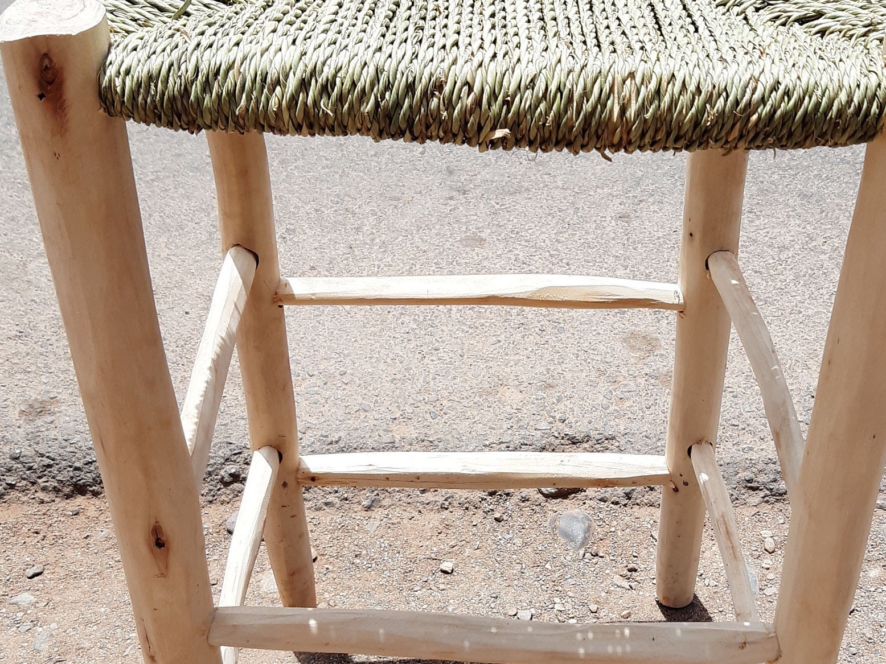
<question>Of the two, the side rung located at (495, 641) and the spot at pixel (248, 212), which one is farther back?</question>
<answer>the spot at pixel (248, 212)</answer>
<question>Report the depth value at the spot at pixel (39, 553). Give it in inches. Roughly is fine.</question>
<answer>68 inches</answer>
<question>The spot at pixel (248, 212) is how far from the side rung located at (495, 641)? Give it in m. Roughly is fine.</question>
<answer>0.37 meters</answer>
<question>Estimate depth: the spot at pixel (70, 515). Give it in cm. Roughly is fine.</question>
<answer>177 centimeters</answer>
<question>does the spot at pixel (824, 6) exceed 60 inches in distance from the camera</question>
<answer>no</answer>
